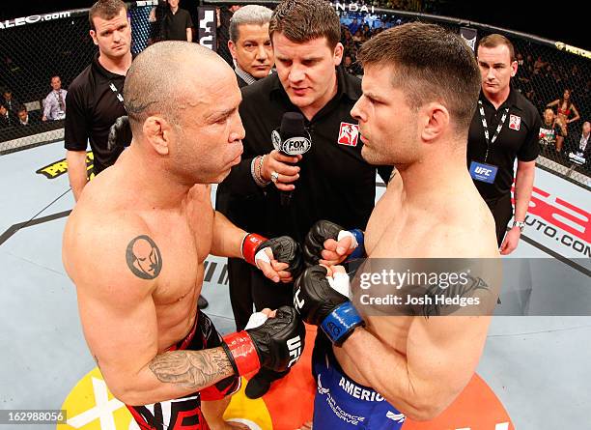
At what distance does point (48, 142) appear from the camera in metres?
6.35

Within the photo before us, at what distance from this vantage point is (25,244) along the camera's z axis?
454 cm

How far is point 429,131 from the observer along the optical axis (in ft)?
5.99

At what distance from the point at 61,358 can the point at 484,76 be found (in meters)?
3.33

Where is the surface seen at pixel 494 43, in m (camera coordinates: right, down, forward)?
(1.36, -1.16, 3.75)

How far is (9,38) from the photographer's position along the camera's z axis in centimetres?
684

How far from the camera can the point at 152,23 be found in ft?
24.3

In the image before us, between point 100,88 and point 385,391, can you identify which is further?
point 100,88

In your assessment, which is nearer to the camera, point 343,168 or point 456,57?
point 456,57

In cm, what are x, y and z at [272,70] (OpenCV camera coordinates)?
(-17, -106, 404)

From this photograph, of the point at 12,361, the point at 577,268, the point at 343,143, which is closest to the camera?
the point at 343,143

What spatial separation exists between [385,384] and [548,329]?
2571 millimetres

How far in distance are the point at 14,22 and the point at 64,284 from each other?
11.2ft

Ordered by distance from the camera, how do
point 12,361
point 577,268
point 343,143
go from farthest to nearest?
point 577,268 > point 12,361 > point 343,143

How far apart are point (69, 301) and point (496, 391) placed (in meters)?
2.95

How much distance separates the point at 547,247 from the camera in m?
4.84

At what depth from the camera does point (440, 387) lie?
1.70 meters

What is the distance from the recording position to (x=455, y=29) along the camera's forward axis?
23.7 feet

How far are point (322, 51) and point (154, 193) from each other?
1.10 meters

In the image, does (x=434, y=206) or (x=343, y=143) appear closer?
(x=434, y=206)

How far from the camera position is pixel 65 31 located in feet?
23.0

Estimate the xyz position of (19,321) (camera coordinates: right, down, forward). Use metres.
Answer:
(-1.88, 0.72, 3.75)

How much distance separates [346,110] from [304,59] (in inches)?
13.7
